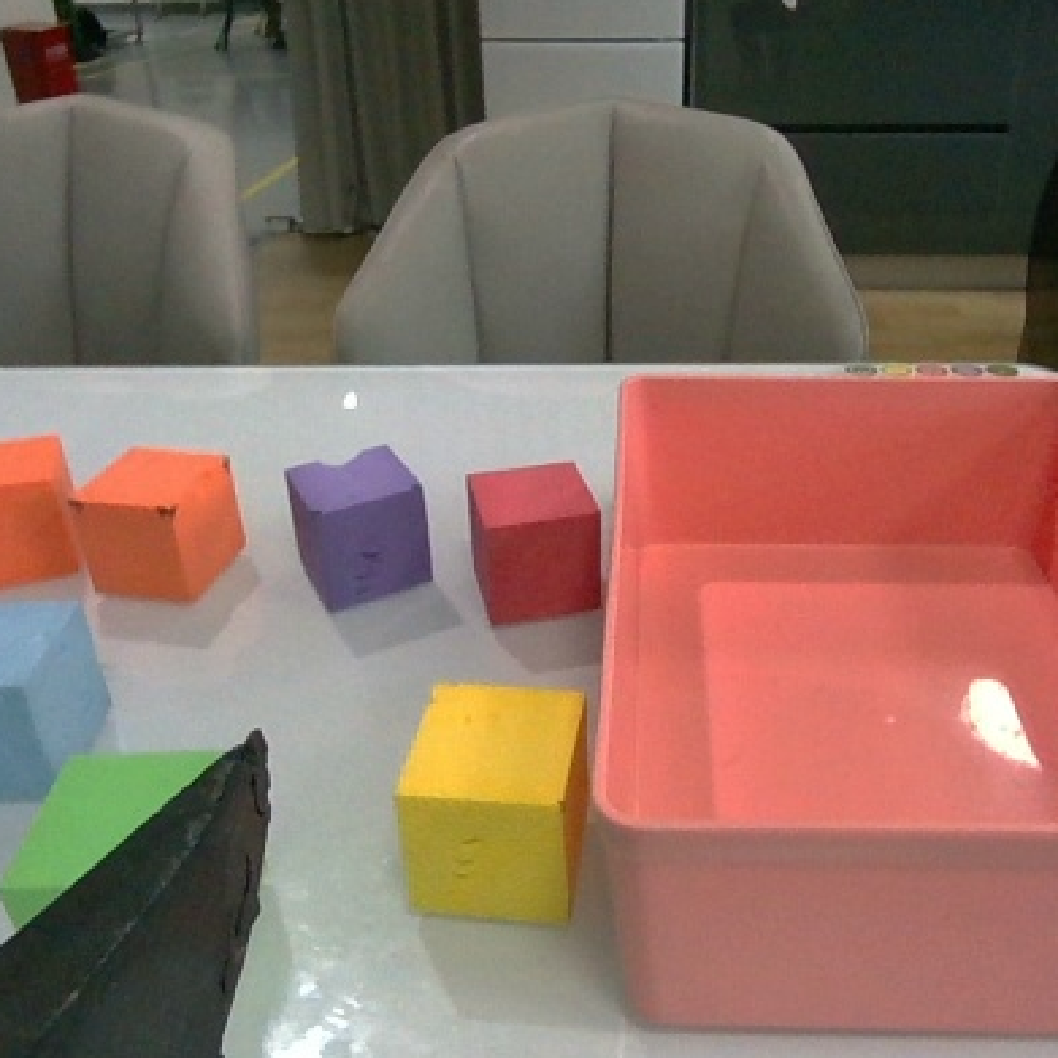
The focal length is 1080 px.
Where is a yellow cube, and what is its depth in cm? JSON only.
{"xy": [493, 775], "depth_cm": 38.0}
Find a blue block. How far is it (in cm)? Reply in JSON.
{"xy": [1, 699], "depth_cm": 43.2}
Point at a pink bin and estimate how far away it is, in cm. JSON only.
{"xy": [921, 618], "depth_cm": 56.4}
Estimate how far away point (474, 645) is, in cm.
55.7
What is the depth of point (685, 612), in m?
0.573
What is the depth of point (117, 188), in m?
1.056
